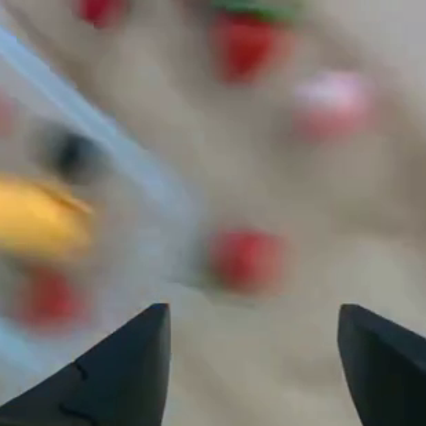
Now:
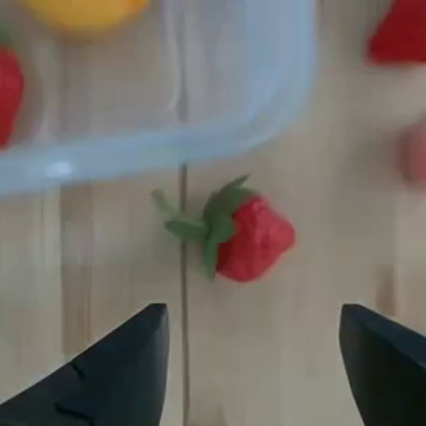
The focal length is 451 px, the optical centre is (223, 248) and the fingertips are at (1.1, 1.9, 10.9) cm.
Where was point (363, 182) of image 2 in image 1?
[291, 158]
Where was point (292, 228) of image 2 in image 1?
[271, 236]
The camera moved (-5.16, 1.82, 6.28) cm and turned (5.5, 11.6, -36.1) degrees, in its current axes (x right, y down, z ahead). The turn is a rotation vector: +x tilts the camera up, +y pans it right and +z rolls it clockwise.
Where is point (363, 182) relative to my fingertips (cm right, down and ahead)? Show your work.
Match in image 1: (291, 158)
Lens distortion: small
Corrected for the turn = (291, 158) rotated by (-5.5, -11.6, 36.1) degrees = (230, 229)
Shift in x = 230 - 363 = -133 px
Pixels from centre = 230 - 223 = 7 px
Depth = (focal length · move right - pixels from centre · move ahead) / shift = (451 · (-5.16) - 7 · 6.28) / (-133) = (-2327.16 - 43.96) / (-133) = -2371.12 / (-133) = 17.8 cm
Right of the camera = (x - centre x) · depth / focal length = (363 - 223) · 17.8 / 451 = 5.5 cm
Down from the camera = (y - centre y) · depth / focal length = (182 - 248) · 17.8 / 451 = -2.6 cm
From the fingertips = (right, down, depth) - fingertips = (5.5, -2.6, 17.8) - (1.1, 1.9, 10.9) = (4.4, -4.5, 6.9) cm
Would closing now pinch that exact spot? no
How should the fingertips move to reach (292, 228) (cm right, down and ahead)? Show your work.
Match in image 1: (271, 236)
Lens distortion: small
Corrected for the turn = (271, 236) rotated by (-5.5, -11.6, 36.1) degrees = (170, 279)
Shift in x = 170 - 292 = -122 px
Pixels from centre = 170 - 223 = -53 px
Depth = (focal length · move right - pixels from centre · move ahead) / shift = (451 · (-5.16) - (-53) · 6.28) / (-122) = (-2327.16 - (-332.84)) / (-122) = -1994.32 / (-122) = 16.3 cm
Right of the camera = (x - centre x) · depth / focal length = (292 - 223) · 16.3 / 451 = 2.5 cm
Down from the camera = (y - centre y) · depth / focal length = (228 - 248) · 16.3 / 451 = -0.7 cm
From the fingertips = (right, down, depth) - fingertips = (2.5, -0.7, 16.3) - (1.1, 1.9, 10.9) = (1.4, -2.6, 5.4) cm
Would closing now pinch that exact spot? no
